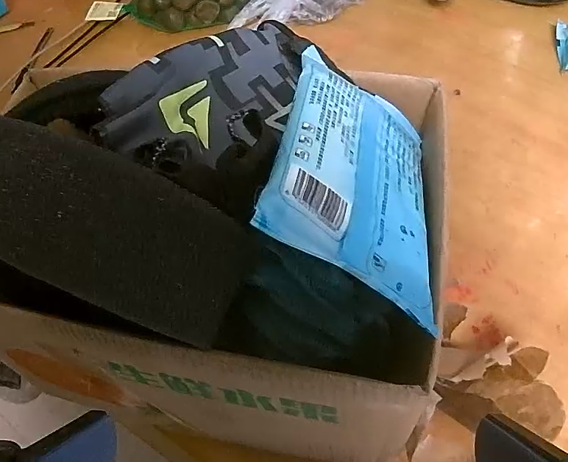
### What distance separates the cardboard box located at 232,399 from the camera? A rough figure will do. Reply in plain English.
It's about 245mm away.

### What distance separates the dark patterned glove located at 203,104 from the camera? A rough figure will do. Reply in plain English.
It's about 234mm away.

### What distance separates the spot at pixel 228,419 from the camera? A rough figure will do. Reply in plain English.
It's about 285mm away.

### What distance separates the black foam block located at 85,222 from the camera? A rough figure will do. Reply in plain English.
It's about 163mm away.

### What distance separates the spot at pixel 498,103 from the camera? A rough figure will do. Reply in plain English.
It's about 490mm away.

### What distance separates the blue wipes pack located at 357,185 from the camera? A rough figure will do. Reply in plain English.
It's about 208mm away.

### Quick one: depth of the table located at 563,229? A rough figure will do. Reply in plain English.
Roughly 408mm from the viewpoint.

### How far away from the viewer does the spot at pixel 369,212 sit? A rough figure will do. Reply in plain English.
About 204mm.

